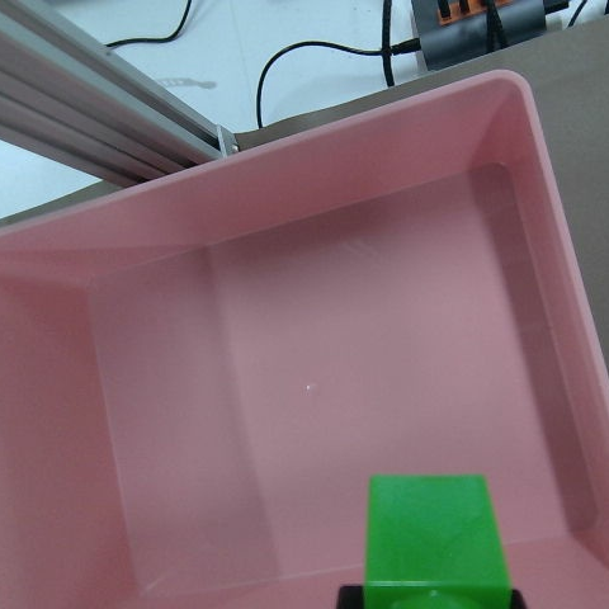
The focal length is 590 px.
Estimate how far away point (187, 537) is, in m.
0.384
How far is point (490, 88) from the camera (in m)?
0.265
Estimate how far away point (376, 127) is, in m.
0.281
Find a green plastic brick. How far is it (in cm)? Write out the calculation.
Position in the image: (435, 557)
Edge pixels: (367, 542), (500, 542)
Size in the image = 500 - 367 = 133 px
Physical size ≈ 3.1 cm
Distance from the camera = focal length * physical size / size in the image = 590 * 3.1 / 133 = 13.8 cm
